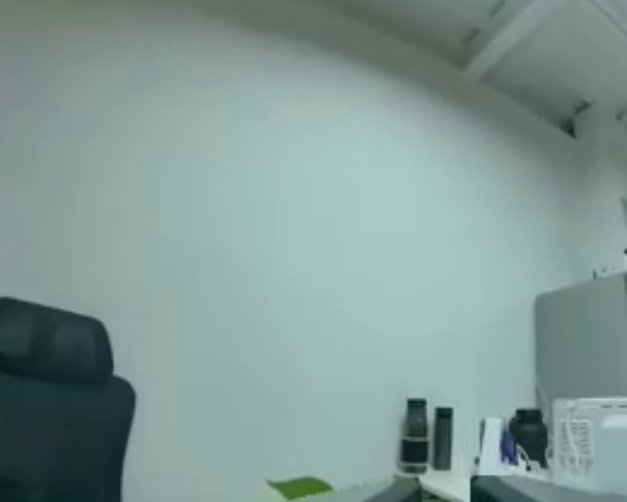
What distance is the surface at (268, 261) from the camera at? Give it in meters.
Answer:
1.177 meters.
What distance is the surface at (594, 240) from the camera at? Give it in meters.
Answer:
1.584 meters.
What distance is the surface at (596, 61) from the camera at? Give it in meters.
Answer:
1.529 meters.
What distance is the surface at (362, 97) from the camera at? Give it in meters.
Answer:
1.471 meters.
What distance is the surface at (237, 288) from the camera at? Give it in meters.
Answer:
1.129 meters.
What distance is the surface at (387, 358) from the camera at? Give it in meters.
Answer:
1.171 meters.
